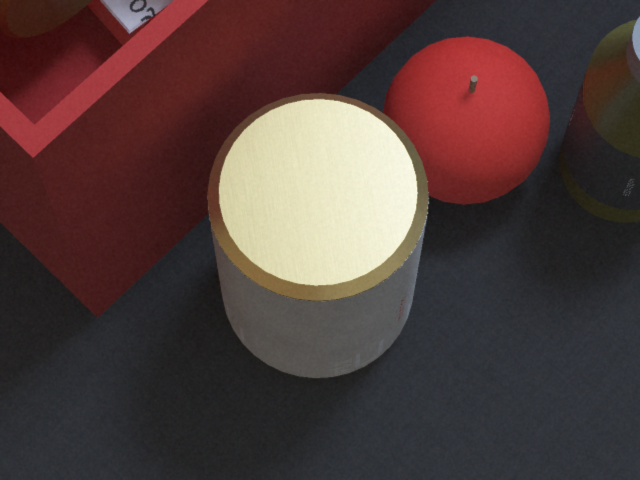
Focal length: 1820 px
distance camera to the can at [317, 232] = 60.0 cm
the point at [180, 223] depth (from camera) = 70.0 cm
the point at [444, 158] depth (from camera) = 67.4 cm
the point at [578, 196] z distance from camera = 71.5 cm
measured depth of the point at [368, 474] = 68.5 cm
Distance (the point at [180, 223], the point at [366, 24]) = 10.5 cm
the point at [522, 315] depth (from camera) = 70.5 cm
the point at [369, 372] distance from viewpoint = 69.8 cm
